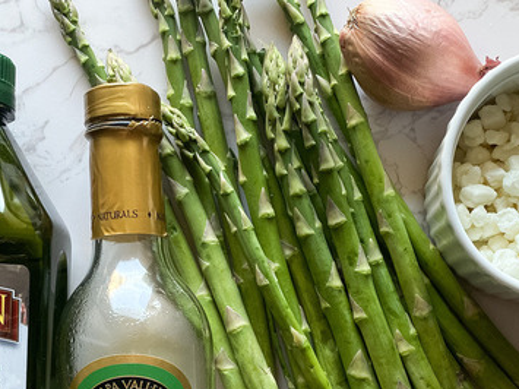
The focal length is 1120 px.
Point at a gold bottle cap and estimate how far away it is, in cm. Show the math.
Location: (124, 160)
Edge pixels: (122, 84), (129, 233)
Size in the image = √((129 − 122)² + (233 − 84)²) = 149 px
Real size ≈ 5.6 cm
Distance = focal length × real size ÷ size in the image = 1120 × 5.6 ÷ 149 = 42.1 cm
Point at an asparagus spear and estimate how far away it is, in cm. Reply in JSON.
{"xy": [389, 360], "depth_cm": 49.4}
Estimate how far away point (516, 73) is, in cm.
47.7
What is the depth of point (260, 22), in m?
0.520
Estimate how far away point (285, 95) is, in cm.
49.2
